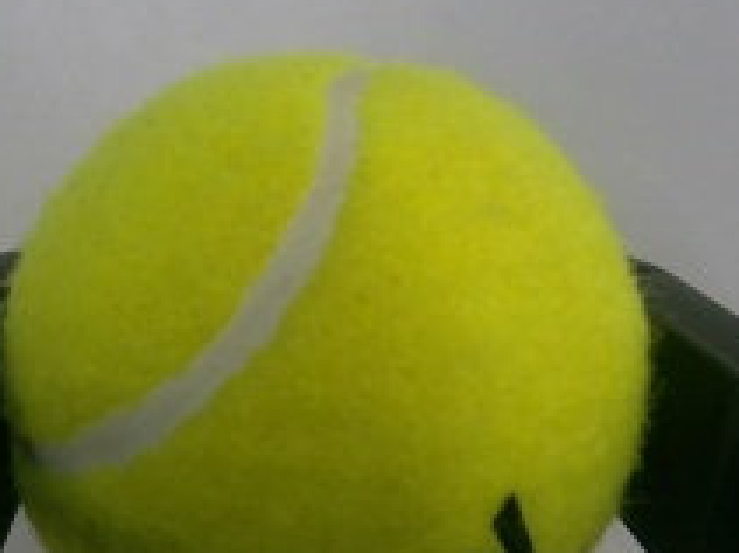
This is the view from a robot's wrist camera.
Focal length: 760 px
Along the optical axis, what's the offset from the surface at (351,288) to the surface at (40,173)? Answer in metres. Answer: That's about 0.080m.
If I'm looking through this camera, how far away is the ball at pixel (327,376)? Answer in metres. Answer: It's roughly 0.064m from the lens.
Let me know the depth of the surface at (257,393). Answer in metres. Answer: Roughly 0.063m from the viewpoint.
Determine whether the surface at (670,365) or the surface at (96,334) is closer to the camera. Answer: The surface at (96,334) is closer.
Not the pixel distance, the real one: how far is the surface at (96,334) from the ball at pixel (327,376)? Answer in metres. Answer: The distance is about 0.022m.
quick check: the surface at (674,421) or the surface at (278,309) closer to cam? Answer: Pretty sure it's the surface at (278,309).
